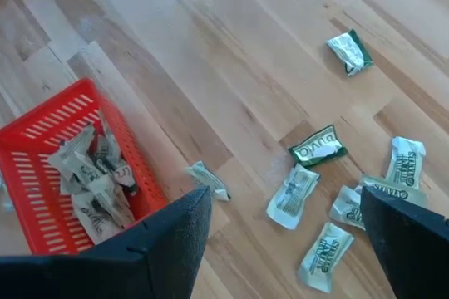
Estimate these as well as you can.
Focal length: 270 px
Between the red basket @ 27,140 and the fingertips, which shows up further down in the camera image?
In the camera image, the fingertips appear further down.
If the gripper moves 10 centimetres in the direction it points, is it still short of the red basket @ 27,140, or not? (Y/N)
Y.
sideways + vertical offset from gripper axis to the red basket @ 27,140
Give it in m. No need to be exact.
Move 0.26 metres left and 0.03 metres down.
